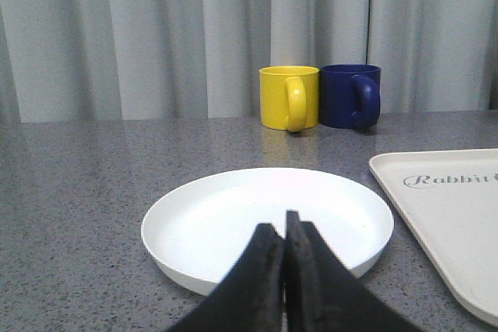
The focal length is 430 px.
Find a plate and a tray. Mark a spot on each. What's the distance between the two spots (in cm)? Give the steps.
Plate: at (196, 231), depth: about 34.1 cm
Tray: at (482, 211), depth: about 36.1 cm
Offset in the image plane: about 23.4 cm
Depth offset = 36.1 - 34.1 = 2.0 cm
Straight-line distance = sqrt(offset in the image plane^2 + depth offset^2) = sqrt(23.4^2 + 2.0^2) = 23.5 cm
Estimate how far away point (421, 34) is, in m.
0.681
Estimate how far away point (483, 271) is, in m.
0.283
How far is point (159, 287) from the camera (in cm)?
27.7
